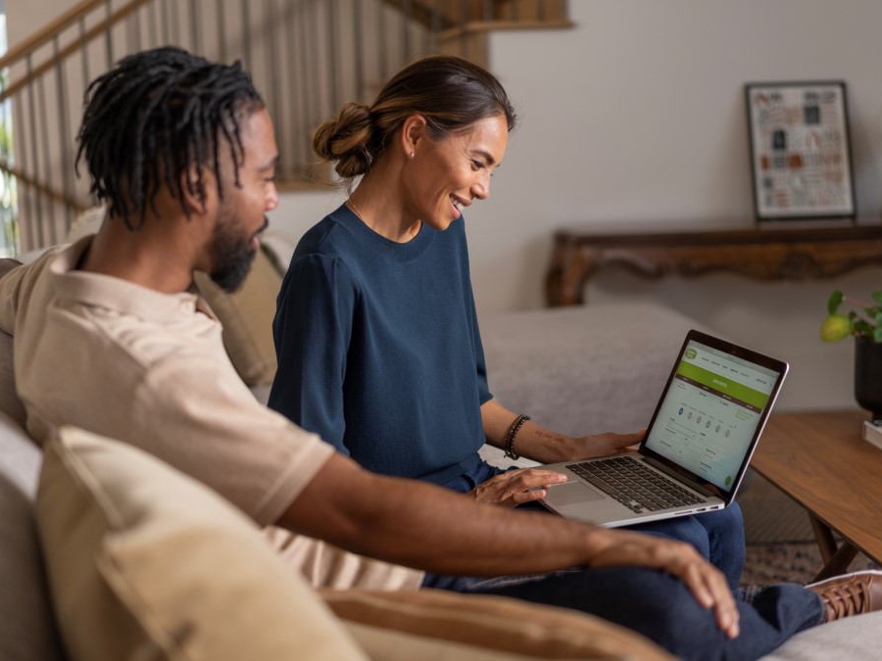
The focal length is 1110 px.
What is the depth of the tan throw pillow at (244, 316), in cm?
294.9
